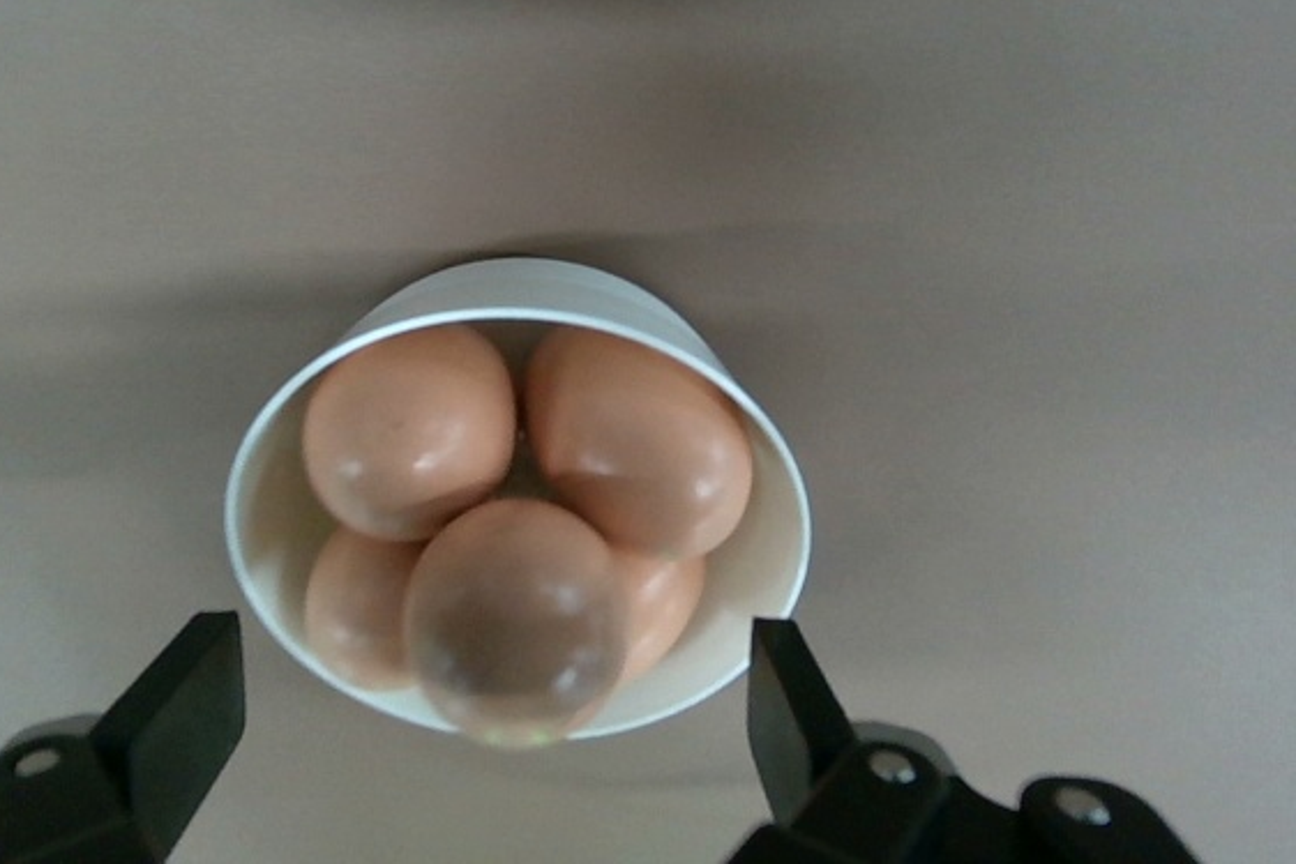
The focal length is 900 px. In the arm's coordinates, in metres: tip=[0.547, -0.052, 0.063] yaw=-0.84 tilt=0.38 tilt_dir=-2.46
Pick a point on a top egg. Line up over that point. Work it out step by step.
Top egg: at (513, 616)
Going straight down, the gripper lands at: (505, 639)
Gap right in the image ~ 0.002 m
Gap up in the image ~ 0.010 m
Image right, in the arm's axes = (cos(yaw), sin(yaw)) = (cos(-0.84), sin(-0.84)) = (0.667, -0.745)
Image up, in the arm's axes = (-sin(yaw), cos(yaw)) = (0.745, 0.667)
Move = gap right * image right + gap up * image up = 0.002 * (0.667, -0.745) + 0.010 * (0.745, 0.667) = (0.009, 0.005) m
Target = tip + move = (0.547, -0.052) + (0.009, 0.005) = (0.556, -0.047) m
Length of the move = sqrt(0.009**2 + 0.005**2) = 0.010 m
Lined up before the move (within 0.02 m)? 0.010 < 0.02, so yes
